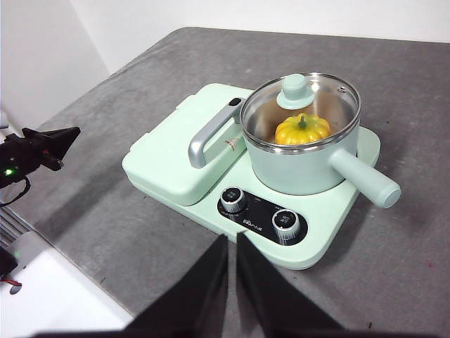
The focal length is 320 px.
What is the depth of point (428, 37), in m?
0.694
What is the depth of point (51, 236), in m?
0.563
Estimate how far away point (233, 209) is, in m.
0.428
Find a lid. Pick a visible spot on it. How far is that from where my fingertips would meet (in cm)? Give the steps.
Where the fingertips would meet: at (233, 244), depth ~ 12.3 cm
Lid: at (324, 95), depth ~ 44.0 cm
Forward = object depth - fingertip depth = 44.0 - 12.3 = 31.7 cm
Right of the fingertips ~ 12.9 cm
Down from the fingertips ~ -13.0 cm
Straight-line distance = sqrt(forward**2 + right**2 + down**2) = sqrt(31.7**2 + 12.9**2 + (-13.0)**2) = 36.6 cm
